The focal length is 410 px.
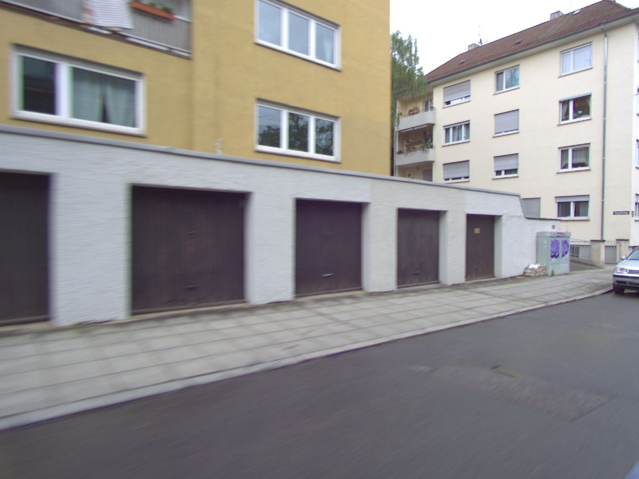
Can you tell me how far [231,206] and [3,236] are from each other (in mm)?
3396

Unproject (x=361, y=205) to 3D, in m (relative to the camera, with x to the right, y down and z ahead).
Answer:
(1.01, -0.79, 9.86)

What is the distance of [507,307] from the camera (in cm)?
876

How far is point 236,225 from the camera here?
7956mm

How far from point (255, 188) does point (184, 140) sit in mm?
3448

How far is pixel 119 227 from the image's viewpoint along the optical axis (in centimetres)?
650

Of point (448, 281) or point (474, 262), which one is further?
point (474, 262)

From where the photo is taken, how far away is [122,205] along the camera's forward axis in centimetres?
652

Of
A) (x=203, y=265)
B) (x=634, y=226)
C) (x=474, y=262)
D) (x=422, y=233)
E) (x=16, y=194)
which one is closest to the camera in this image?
(x=16, y=194)

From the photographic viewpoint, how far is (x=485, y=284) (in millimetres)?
11970

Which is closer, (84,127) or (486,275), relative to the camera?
(84,127)

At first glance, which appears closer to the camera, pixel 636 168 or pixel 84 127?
pixel 84 127

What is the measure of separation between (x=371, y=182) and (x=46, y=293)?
260 inches

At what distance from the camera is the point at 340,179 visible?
9.16 meters

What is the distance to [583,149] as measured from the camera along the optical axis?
2424 centimetres

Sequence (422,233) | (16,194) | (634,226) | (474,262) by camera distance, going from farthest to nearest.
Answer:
(634,226)
(474,262)
(422,233)
(16,194)

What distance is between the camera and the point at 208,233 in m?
7.65

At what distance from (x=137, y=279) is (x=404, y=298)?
18.2 ft

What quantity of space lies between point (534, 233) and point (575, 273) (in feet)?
8.20

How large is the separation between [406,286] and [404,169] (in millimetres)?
26927

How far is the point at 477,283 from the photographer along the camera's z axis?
40.0ft

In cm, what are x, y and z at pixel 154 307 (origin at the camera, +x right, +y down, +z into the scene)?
(-276, 110, 706)

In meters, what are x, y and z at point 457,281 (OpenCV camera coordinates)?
(4.06, 1.19, 11.85)
